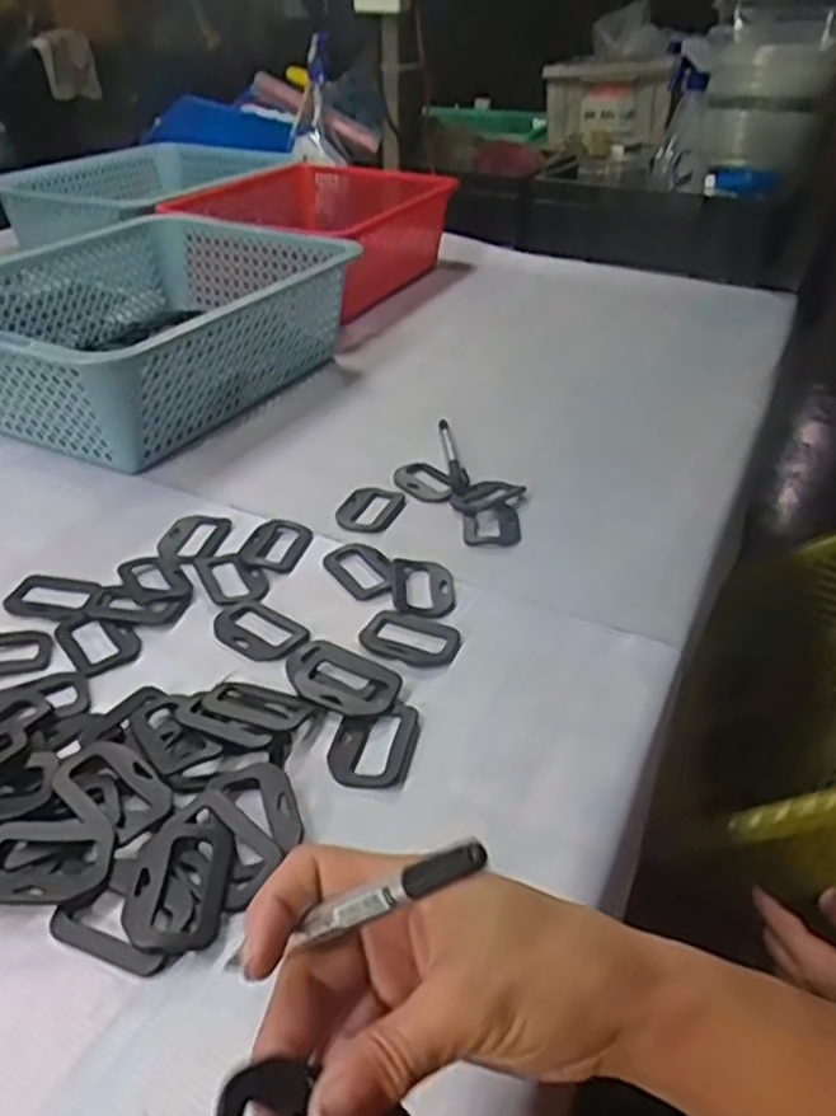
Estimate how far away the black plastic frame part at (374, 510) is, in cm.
68.8
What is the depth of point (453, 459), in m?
0.743
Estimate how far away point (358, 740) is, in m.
0.474
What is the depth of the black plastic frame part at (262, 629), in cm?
56.2
